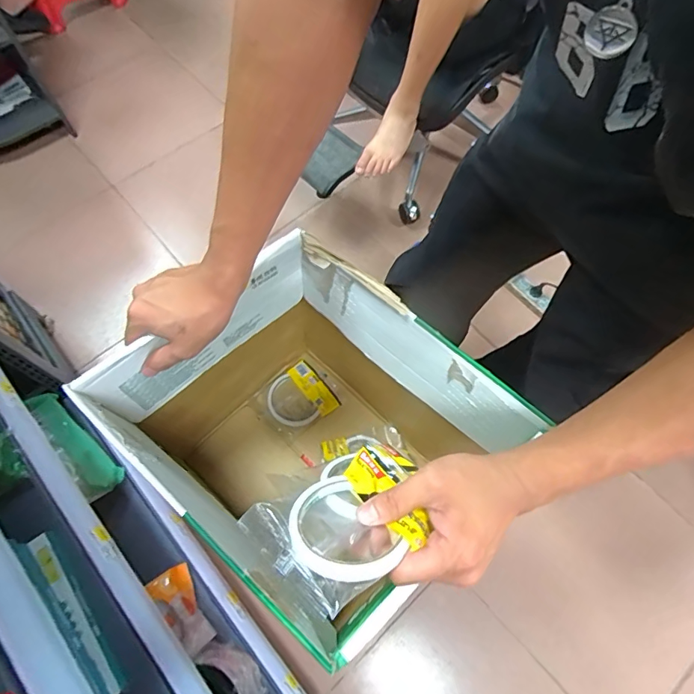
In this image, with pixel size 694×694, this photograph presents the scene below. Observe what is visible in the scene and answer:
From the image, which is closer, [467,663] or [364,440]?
[364,440]

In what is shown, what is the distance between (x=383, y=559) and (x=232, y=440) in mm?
492

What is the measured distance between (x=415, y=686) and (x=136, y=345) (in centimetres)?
98.4

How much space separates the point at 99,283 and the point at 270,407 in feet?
3.61

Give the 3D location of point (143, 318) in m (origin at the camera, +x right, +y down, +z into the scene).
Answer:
(-0.188, -0.027, 0.430)

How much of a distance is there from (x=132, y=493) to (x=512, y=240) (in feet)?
3.00

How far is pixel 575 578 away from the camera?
1118 mm

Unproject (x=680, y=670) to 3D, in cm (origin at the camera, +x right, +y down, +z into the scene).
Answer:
(73.3, 71.1, 102.4)

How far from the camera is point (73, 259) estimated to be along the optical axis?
4.936 feet

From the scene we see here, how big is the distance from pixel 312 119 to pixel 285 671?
3.153 ft

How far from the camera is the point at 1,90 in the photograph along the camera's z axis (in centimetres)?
155.0

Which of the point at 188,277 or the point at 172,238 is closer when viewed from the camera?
the point at 188,277

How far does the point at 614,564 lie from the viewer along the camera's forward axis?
1.14 metres

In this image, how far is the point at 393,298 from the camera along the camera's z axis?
466 mm

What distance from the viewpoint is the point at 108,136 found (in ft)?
5.42

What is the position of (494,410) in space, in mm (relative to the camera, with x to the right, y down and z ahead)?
(148, 64, 468)

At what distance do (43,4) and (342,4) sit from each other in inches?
86.55

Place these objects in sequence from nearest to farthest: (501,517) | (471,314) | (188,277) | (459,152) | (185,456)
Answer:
(501,517), (188,277), (185,456), (471,314), (459,152)

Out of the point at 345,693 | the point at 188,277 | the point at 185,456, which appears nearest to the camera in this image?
the point at 188,277

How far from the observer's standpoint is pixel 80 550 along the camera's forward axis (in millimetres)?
674

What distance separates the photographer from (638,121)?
0.30m

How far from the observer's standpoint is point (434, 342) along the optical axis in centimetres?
46.8

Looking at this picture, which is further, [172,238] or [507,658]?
[172,238]
